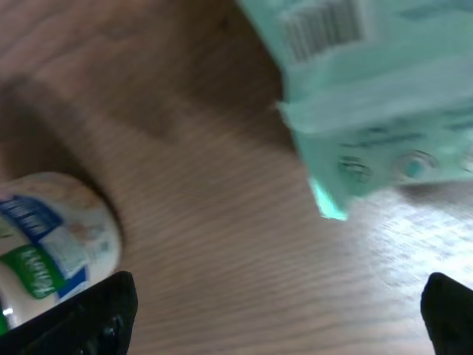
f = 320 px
Based on the wrist camera, what up or down move of the end effector aligns it with the teal snack packet at 432,89 (millimetres)?
Answer: up: 57
what sideways move puts the gripper in line with the teal snack packet at 432,89 (millimetres)?
Answer: right: 40
I'd like the distance from the camera to the teal snack packet at 432,89. I need it in millimetres. Digits only.
Answer: 81
